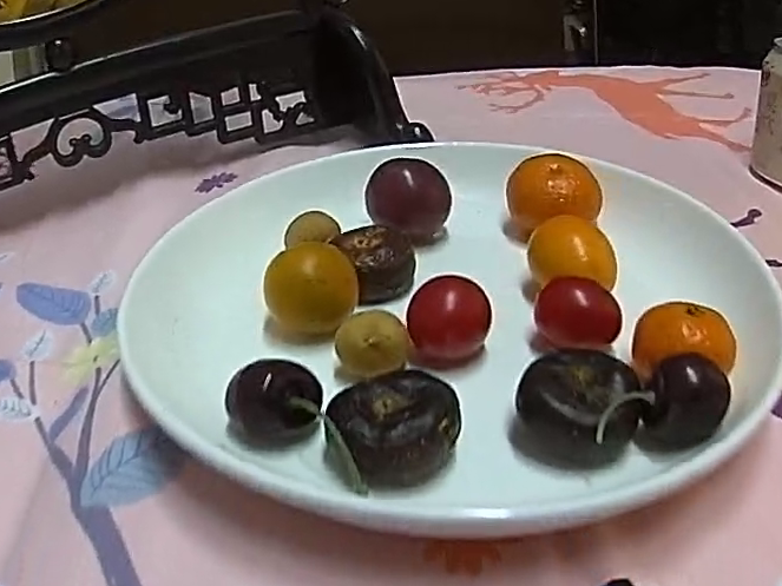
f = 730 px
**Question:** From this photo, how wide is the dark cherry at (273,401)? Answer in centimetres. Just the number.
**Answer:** 3.0

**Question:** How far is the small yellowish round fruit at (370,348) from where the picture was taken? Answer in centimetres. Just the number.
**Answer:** 24.8

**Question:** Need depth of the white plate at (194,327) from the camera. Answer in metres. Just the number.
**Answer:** 0.288

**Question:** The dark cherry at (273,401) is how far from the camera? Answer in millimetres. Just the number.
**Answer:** 223

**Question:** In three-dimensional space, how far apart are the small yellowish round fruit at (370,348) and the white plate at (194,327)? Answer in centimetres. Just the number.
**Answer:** 7.8

